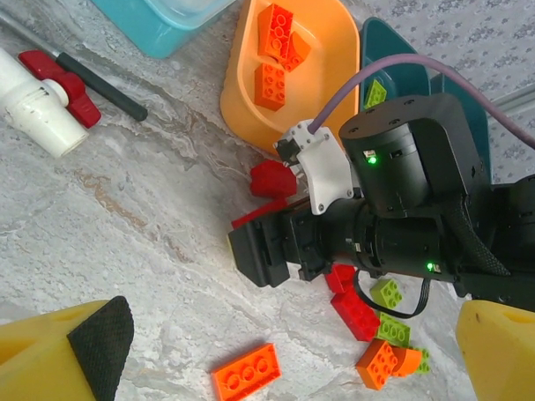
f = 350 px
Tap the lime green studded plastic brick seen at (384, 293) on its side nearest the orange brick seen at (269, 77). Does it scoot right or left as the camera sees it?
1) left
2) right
2) right

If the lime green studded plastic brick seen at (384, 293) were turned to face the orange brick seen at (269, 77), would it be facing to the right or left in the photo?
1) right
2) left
2) left

